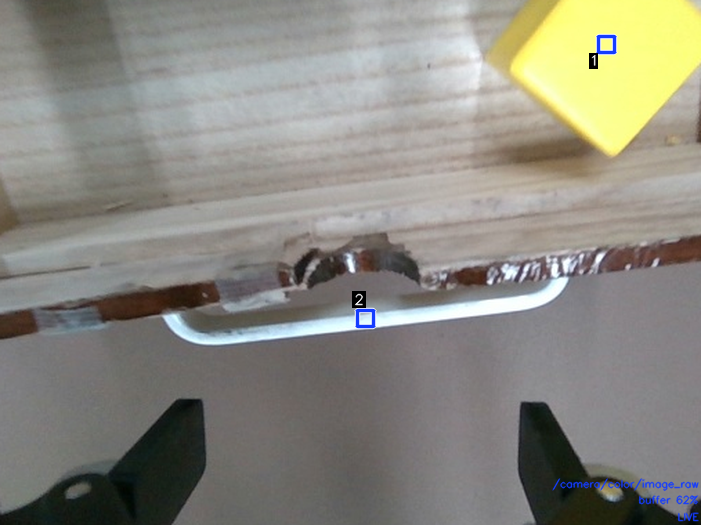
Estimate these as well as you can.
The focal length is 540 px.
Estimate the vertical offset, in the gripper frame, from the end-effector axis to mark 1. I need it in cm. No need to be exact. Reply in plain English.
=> That's 12 centimetres up, gripper frame.
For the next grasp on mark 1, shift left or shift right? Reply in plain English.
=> Right, I think.
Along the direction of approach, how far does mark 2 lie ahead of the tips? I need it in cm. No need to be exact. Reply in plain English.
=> Estimated 6 centimetres.
